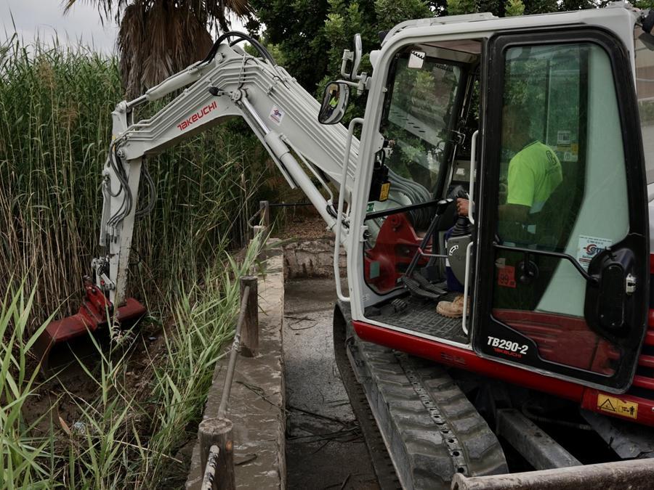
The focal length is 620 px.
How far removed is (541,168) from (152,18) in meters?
6.36

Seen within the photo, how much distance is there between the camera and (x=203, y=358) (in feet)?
12.5

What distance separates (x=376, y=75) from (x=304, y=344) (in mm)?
3212

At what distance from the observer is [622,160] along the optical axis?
2.31m

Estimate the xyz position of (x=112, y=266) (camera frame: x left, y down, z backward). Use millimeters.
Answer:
(1958, 193, -5639)

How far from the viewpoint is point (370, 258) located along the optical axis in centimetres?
357

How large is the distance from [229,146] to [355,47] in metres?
4.59

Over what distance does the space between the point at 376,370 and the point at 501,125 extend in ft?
4.59

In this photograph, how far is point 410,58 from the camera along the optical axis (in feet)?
11.5

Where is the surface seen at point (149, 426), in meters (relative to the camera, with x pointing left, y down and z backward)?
(1.22, 1.24, -4.22)

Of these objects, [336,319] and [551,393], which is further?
[336,319]

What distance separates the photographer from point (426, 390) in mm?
3010

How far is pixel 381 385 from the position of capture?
120 inches

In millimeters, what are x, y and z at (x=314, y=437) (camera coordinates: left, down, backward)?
(86, 1300, -4179)

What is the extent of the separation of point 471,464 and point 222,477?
3.31 feet

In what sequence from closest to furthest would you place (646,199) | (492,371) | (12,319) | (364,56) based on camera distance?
(646,199), (492,371), (12,319), (364,56)

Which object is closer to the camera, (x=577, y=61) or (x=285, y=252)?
(x=577, y=61)

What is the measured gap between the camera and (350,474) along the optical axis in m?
3.72

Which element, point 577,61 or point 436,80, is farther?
point 436,80

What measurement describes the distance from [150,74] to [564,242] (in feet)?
20.6

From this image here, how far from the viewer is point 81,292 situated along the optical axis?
20.5ft

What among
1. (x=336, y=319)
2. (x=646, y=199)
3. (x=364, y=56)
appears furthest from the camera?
(x=364, y=56)

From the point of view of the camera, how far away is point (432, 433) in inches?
102
